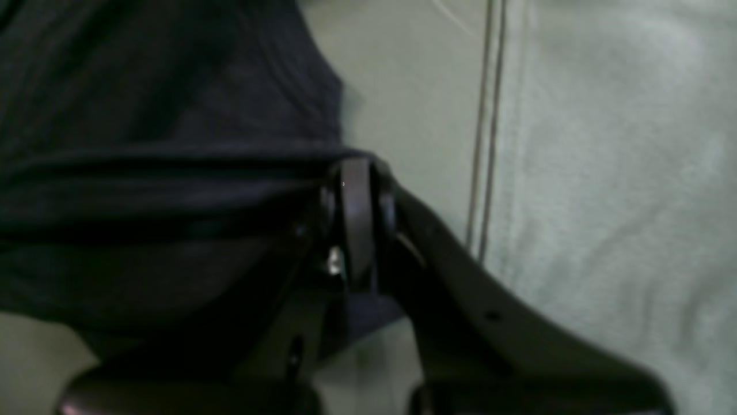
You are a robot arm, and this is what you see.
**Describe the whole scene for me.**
A dark gripper reaches in from the bottom of the view toward a piece of dark, creased fabric on the left. The fabric rests on a pale grey-green surface with a seam or stitched line running down it. The picture is dim and a little blurry.

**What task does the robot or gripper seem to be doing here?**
Handling or folding dark cloth

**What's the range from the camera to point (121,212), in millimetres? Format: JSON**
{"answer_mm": 156}

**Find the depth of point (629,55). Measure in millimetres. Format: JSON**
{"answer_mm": 147}

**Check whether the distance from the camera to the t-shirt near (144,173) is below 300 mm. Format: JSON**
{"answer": true}

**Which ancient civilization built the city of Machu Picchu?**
The Inca

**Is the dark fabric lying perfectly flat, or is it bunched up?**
Bunched and creased

